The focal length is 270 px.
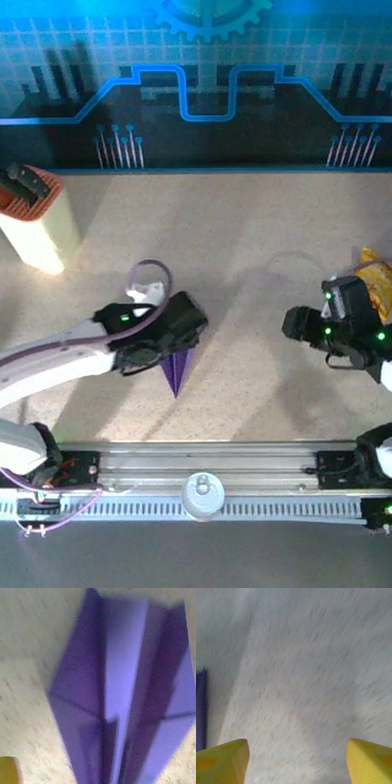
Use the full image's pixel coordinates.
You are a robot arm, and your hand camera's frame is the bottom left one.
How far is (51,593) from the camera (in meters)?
0.22

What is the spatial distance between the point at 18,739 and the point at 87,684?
66 millimetres

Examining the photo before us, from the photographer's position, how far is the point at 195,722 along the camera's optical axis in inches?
8.59

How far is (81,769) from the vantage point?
0.20 metres

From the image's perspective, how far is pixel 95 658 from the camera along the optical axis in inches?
8.15

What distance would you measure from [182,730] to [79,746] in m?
0.08

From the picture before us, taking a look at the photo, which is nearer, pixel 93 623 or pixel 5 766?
pixel 5 766

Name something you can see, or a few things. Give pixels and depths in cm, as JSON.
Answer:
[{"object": "mid-frame paper plane", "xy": [122, 737], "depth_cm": 18.7}]

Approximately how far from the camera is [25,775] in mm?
209

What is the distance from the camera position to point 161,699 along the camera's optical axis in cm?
20.3

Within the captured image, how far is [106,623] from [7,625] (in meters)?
0.08

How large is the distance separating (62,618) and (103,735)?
97 mm

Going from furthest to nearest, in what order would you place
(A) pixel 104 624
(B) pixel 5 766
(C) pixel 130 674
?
1. (A) pixel 104 624
2. (C) pixel 130 674
3. (B) pixel 5 766

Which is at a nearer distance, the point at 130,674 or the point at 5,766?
the point at 5,766

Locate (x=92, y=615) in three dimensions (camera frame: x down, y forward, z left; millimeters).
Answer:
(-55, 209, 4)

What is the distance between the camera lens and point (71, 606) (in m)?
0.22

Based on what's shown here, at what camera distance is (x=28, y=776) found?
0.21 metres

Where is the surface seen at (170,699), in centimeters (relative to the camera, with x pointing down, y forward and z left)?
(1.1, 20.4, -5.5)
